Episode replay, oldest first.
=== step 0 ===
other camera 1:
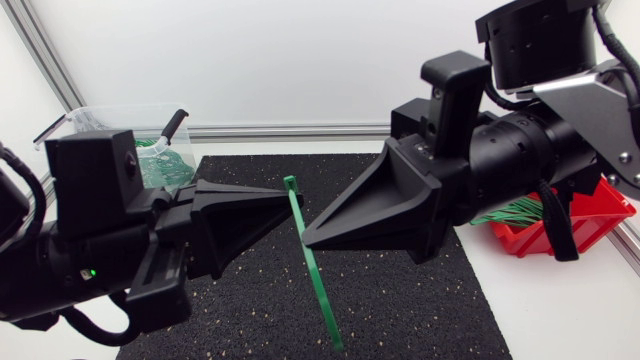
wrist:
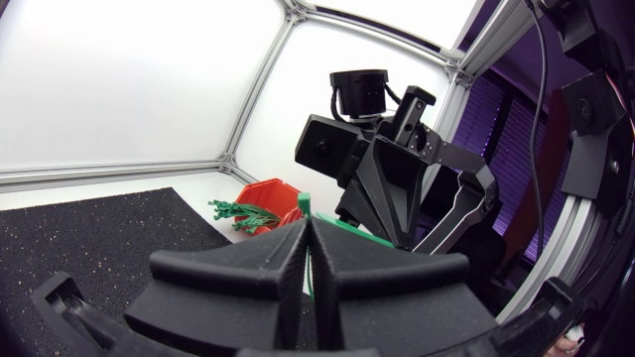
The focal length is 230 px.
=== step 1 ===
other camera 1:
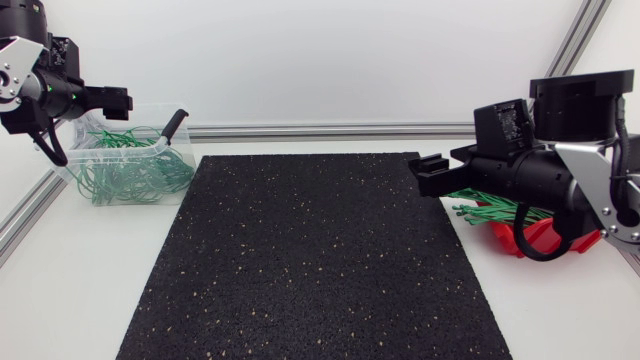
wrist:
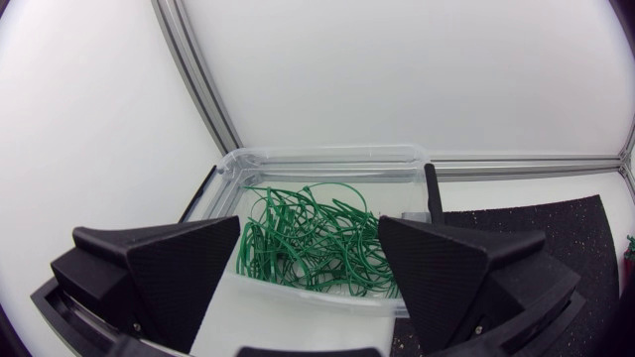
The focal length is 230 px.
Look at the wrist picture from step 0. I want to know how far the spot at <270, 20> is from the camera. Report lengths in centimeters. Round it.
Somewhere near 77 centimeters.

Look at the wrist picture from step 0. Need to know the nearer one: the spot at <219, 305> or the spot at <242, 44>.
That's the spot at <219, 305>.

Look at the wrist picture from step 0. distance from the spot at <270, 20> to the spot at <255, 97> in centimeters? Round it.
The distance is about 33 centimeters.

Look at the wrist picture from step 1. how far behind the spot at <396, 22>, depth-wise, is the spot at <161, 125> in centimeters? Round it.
About 6 centimeters further away.

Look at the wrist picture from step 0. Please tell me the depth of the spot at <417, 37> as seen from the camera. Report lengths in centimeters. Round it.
Its depth is about 64 centimeters.

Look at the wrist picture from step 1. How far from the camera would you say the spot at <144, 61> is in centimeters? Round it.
The camera is 28 centimeters from the spot at <144, 61>.

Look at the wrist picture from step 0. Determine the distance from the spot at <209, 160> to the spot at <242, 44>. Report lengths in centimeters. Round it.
It comes to 48 centimeters.

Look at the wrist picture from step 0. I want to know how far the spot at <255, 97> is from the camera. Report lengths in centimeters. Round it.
Close to 90 centimeters.

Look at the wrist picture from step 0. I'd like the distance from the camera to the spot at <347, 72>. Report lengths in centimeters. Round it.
Depth: 23 centimeters.

